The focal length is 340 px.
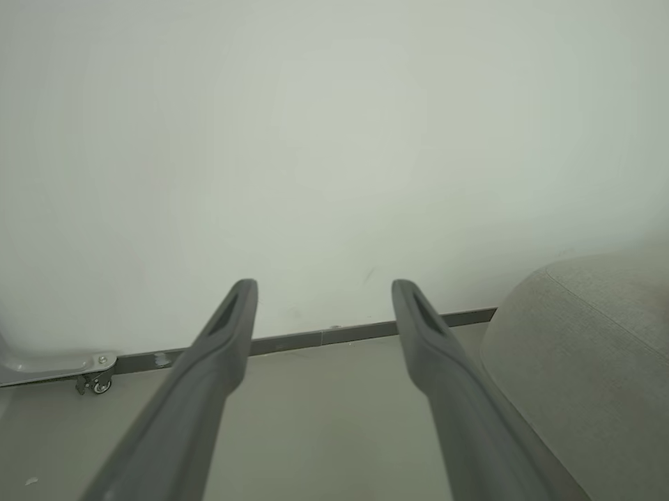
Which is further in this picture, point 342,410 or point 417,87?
point 342,410

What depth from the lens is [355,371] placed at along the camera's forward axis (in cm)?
77.7

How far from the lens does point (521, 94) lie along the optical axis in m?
0.66

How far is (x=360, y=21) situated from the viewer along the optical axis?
0.54 metres

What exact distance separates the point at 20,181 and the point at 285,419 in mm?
619

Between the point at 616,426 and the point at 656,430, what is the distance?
0.04 meters

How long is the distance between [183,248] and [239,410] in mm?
340

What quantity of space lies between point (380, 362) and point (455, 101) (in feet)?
1.93

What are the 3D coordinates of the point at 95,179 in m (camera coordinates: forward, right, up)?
(0.551, -0.395, 0.118)

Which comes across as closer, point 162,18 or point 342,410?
point 162,18

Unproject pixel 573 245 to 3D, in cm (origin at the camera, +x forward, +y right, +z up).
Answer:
(90.6, 65.4, 1.4)

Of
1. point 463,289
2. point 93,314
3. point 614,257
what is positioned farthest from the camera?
point 463,289

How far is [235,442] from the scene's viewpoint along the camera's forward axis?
23.65 inches

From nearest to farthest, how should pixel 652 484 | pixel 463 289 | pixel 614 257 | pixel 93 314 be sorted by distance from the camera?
1. pixel 652 484
2. pixel 614 257
3. pixel 93 314
4. pixel 463 289

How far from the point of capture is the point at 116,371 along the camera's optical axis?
0.71 m

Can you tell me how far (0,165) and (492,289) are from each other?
106.6 cm

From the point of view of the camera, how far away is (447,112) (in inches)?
25.47

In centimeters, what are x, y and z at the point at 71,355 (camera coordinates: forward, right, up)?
(65.2, -53.1, -21.3)

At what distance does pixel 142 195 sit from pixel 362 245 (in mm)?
434

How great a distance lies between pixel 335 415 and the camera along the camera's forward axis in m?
0.67

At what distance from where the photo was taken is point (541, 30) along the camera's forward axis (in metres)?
0.61

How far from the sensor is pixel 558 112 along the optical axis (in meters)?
0.70

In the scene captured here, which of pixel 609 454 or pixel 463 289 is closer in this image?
pixel 609 454
